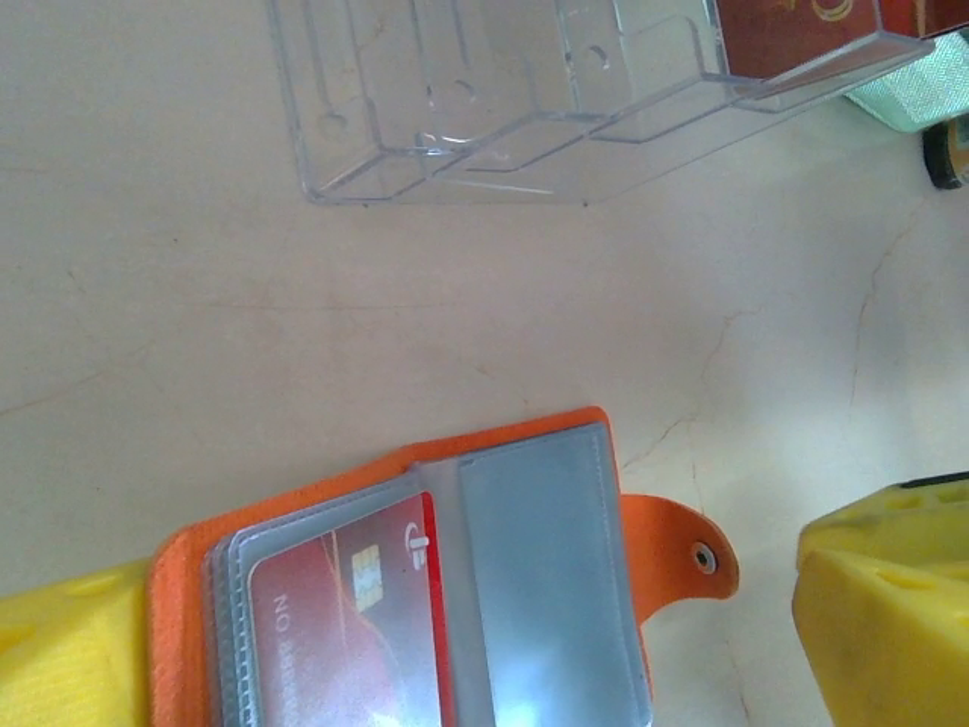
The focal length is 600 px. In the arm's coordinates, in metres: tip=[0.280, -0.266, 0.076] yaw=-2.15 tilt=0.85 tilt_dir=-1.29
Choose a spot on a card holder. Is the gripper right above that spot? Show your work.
Card holder: pixel (515, 576)
Where the gripper would land: (399, 558)
Error right in the picture ≈ 0.040 m
Error up in the picture ≈ -0.010 m
Picture right, in the arm's axes = (cos(yaw), sin(yaw)) = (cos(-2.15), sin(-2.15)) = (-0.547, -0.837)
Picture up, in the arm's axes = (-sin(yaw), cos(yaw)) = (0.837, -0.547)
Move = error right * picture right + error up * picture up = 0.040 * (-0.547, -0.837) + (-0.010) * (0.837, -0.547) = (-0.030, -0.028) m
New position = tip + move = (0.280, -0.266) + (-0.030, -0.028) = (0.250, -0.294) m
Length of the move = sqrt((-0.030)^2 + (-0.028)^2) = 0.041 m
Lined up (within 0.02 m)? 0.041 >= 0.02, so no
